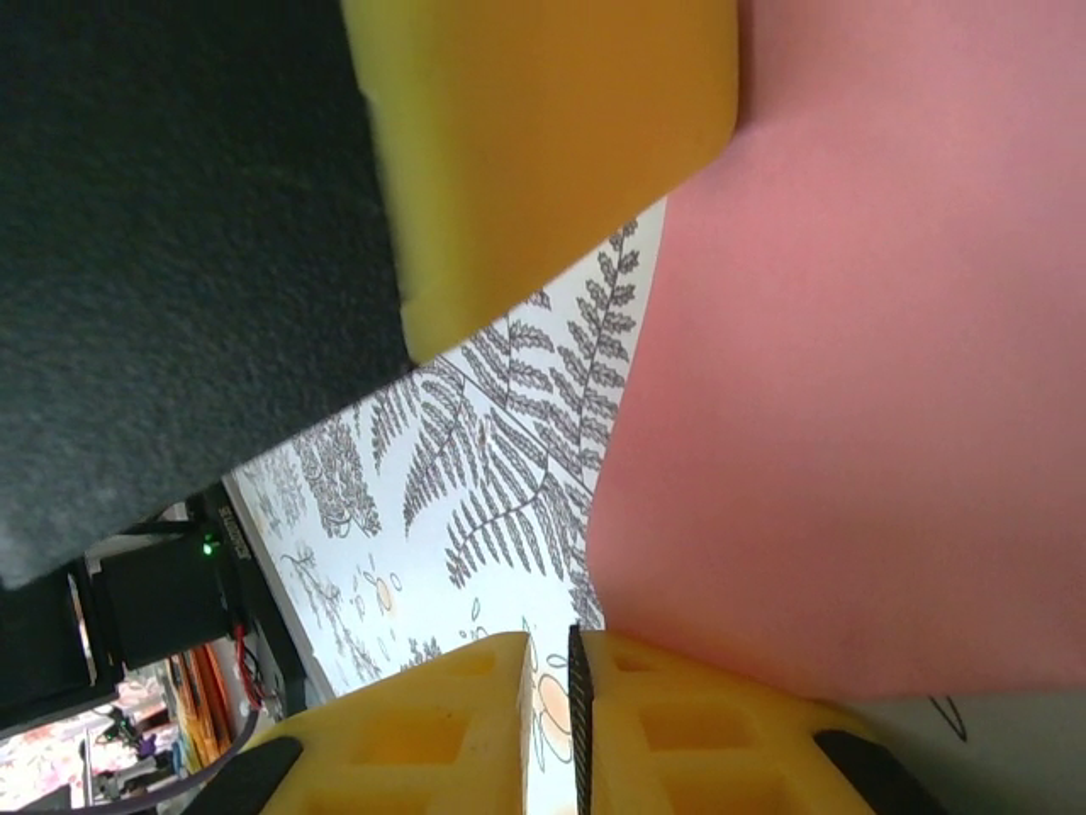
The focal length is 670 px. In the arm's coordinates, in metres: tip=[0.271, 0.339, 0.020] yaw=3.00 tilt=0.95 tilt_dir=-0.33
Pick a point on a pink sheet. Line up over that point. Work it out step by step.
Pink sheet: pixel (839, 513)
Going straight down, the gripper lands at: (608, 634)
Offset right in the image ≈ 0.034 m
Offset up in the image ≈ 0.032 m
Image right, in the arm's axes = (cos(yaw), sin(yaw)) = (cos(3.00), sin(3.00)) = (-0.990, 0.141)
Image up, in the arm's axes = (-sin(yaw), cos(yaw)) = (-0.141, -0.990)
Move = offset right × image right + offset up × image up = 0.034 × (-0.990, 0.141) + 0.032 × (-0.141, -0.990) = (-0.038, -0.027) m
Goal = tip + move = (0.271, 0.339) + (-0.038, -0.027) = (0.233, 0.312) m
Length of the move = √((-0.038)² + (-0.027)²) = 0.047 m
Lined up before the move (within 0.02 m)? 0.047 ≥ 0.02, so no
